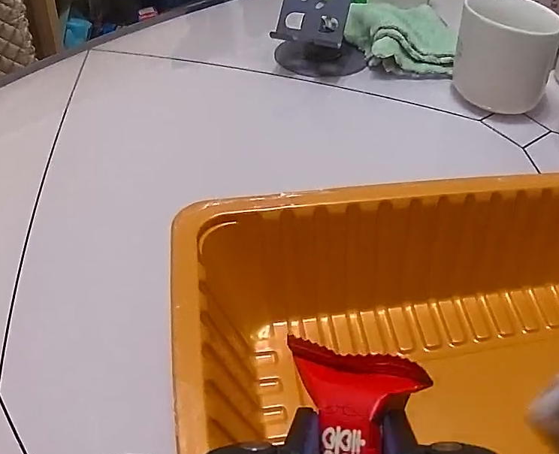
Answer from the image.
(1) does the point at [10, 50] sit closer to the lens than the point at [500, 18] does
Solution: No
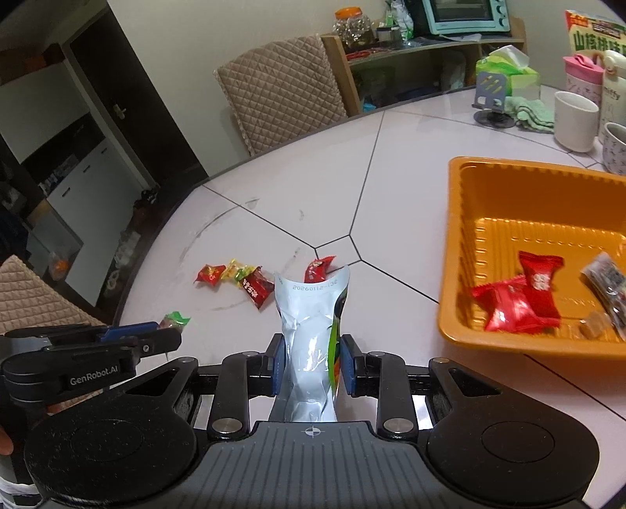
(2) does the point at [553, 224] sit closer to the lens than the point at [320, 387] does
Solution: No
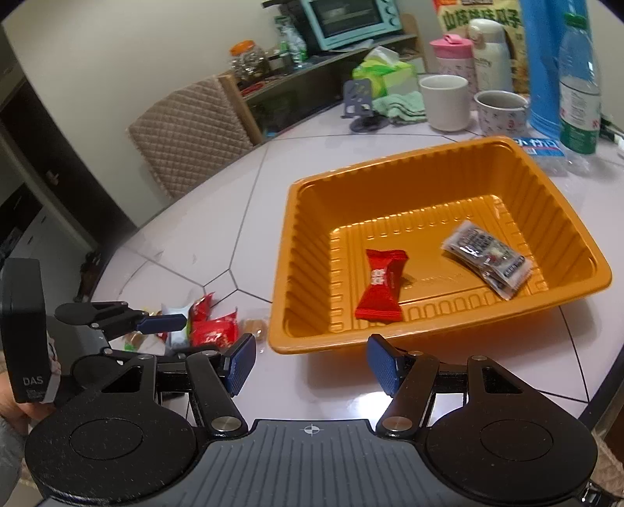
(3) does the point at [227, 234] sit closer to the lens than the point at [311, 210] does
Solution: No
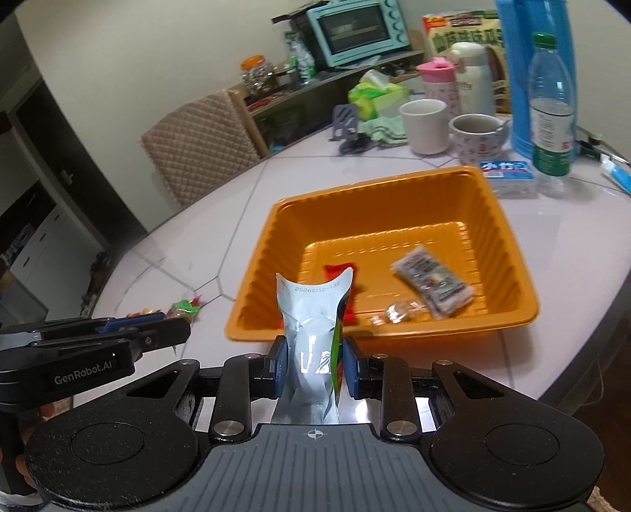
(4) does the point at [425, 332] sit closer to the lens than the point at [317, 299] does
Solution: No
